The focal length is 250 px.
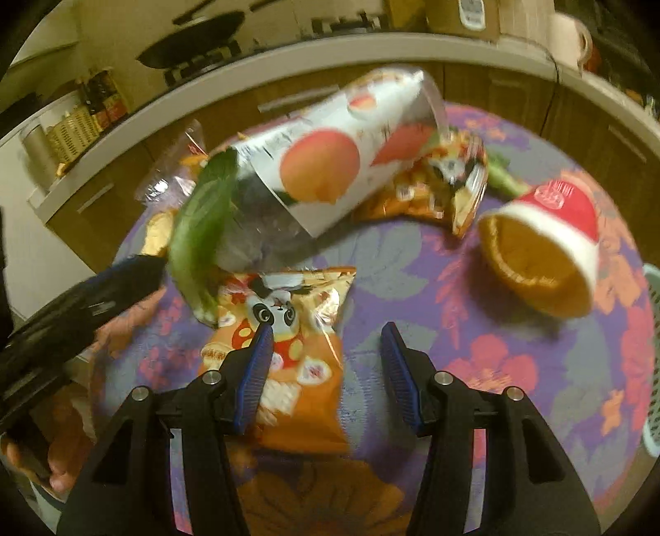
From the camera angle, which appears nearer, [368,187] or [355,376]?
[355,376]

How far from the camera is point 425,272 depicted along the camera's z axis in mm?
145

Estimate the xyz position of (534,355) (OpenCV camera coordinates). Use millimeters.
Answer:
(112, 47, 99)

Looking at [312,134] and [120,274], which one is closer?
[120,274]

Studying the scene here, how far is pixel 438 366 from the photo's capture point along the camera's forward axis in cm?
11.2

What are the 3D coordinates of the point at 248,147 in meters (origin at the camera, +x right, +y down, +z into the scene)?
(-0.049, -0.073, 0.137)

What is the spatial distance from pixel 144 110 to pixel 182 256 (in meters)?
0.384

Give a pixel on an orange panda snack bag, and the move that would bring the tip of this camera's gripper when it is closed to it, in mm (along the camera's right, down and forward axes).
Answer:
[289,351], offset (-20, 2, -15)

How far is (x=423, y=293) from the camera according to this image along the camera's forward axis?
137mm

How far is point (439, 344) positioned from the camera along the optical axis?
0.389 ft

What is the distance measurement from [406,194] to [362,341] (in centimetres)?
10.1

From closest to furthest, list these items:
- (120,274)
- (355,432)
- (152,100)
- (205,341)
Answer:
(120,274) < (355,432) < (205,341) < (152,100)

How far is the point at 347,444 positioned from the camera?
91 mm

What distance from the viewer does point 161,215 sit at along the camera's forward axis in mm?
220

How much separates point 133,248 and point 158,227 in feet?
0.195

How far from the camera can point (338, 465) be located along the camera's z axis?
0.305ft

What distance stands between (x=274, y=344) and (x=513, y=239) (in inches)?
5.17

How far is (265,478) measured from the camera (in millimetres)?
93
